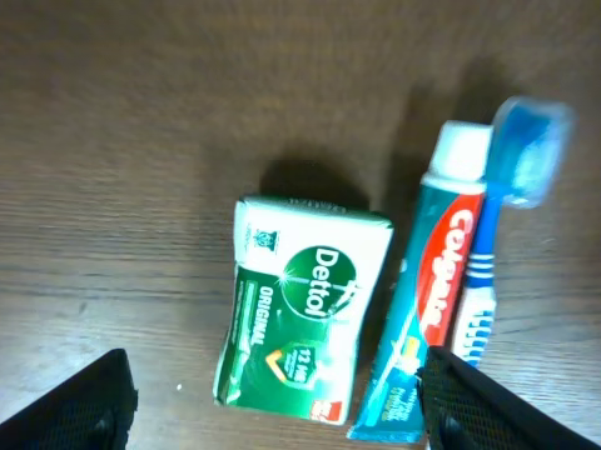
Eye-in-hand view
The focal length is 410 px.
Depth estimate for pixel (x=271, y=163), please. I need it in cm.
roughly 16.5 cm
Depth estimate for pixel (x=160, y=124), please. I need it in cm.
roughly 16.2 cm
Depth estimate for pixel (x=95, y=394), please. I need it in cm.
roughly 7.5 cm
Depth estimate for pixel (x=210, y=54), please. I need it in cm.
roughly 15.5 cm
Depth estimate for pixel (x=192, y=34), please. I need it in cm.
roughly 15.4 cm
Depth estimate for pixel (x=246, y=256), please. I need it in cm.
roughly 14.5 cm
